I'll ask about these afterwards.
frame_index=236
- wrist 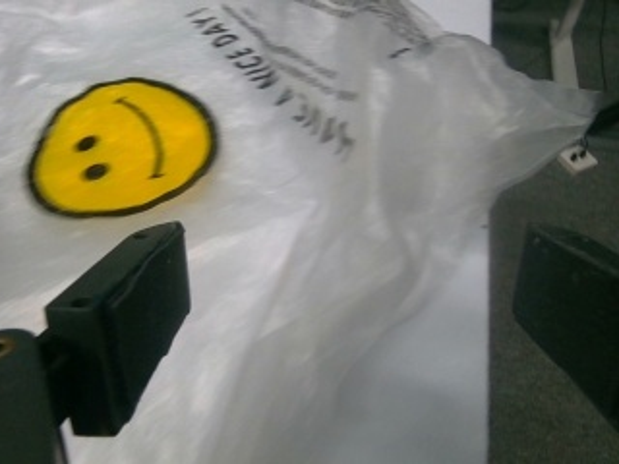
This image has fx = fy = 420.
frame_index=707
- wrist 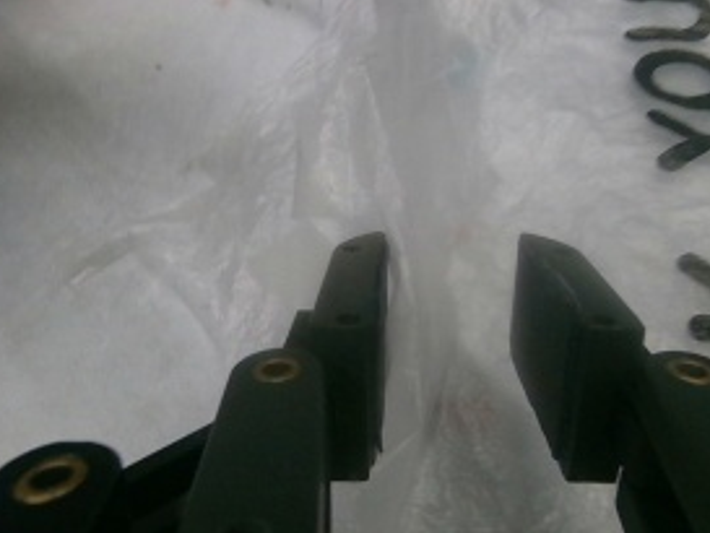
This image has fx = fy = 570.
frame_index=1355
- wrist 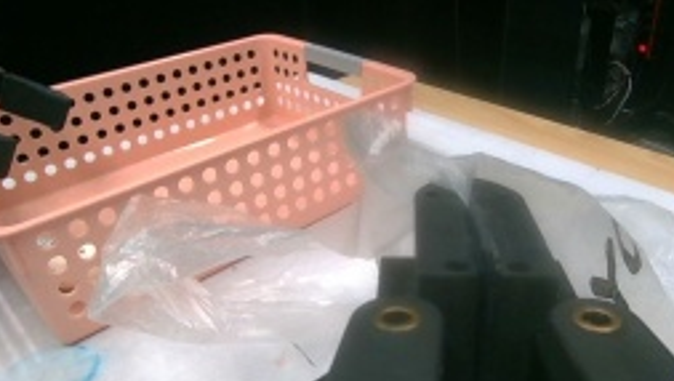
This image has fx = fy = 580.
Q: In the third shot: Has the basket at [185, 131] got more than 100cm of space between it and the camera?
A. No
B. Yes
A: A
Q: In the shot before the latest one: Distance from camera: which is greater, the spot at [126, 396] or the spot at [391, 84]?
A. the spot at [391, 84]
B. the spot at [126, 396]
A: A
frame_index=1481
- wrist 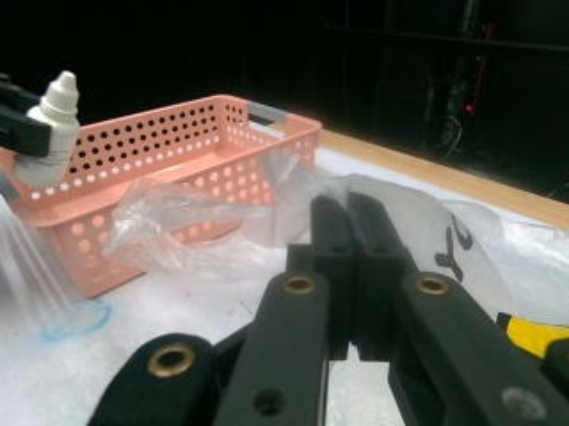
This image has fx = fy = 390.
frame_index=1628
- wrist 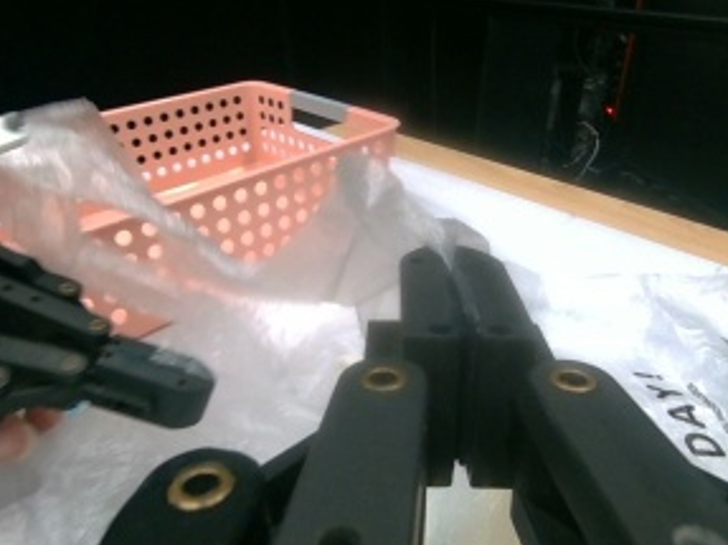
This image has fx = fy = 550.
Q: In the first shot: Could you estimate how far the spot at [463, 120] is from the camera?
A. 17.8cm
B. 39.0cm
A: A
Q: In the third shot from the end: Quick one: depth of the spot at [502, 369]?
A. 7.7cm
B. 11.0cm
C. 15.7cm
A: A
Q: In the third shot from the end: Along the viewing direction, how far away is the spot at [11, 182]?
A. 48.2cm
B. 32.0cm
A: A
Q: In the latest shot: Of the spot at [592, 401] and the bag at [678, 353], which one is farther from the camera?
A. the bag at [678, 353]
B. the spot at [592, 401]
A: A
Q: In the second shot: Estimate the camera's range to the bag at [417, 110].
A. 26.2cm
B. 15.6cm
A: B
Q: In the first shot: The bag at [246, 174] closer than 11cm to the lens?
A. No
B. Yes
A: A
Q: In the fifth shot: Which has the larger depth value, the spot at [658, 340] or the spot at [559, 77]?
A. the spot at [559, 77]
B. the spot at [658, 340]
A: A
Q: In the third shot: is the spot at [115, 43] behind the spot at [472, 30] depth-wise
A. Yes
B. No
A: B
